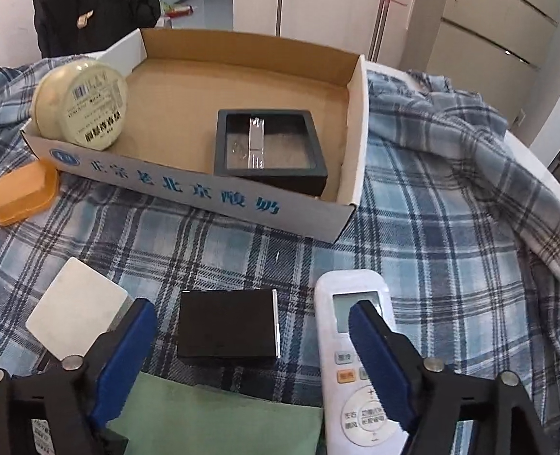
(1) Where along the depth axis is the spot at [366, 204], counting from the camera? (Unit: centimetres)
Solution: Approx. 19.4 cm.
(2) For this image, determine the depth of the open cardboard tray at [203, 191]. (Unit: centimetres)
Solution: Approx. 15.6 cm.
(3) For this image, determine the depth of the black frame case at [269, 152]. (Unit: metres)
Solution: Approx. 0.189 m.
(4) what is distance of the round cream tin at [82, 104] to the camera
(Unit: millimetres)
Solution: Approx. 152 mm.
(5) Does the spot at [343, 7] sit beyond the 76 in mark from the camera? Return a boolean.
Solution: False
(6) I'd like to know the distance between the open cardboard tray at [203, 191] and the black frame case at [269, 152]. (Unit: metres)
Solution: Approx. 0.056 m.
